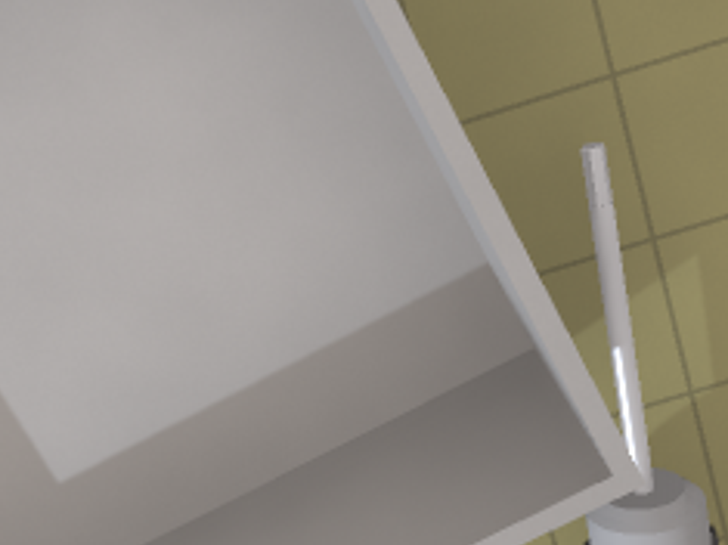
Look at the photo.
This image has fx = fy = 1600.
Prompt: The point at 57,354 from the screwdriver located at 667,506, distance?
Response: 10.6cm

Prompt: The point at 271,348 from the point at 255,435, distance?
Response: 1.7cm

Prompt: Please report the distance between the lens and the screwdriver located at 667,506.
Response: 28.1cm

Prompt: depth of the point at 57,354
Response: 27.3cm

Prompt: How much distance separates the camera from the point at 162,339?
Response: 27.4cm

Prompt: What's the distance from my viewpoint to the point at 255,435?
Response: 28.3cm

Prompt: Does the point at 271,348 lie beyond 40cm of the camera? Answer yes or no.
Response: no

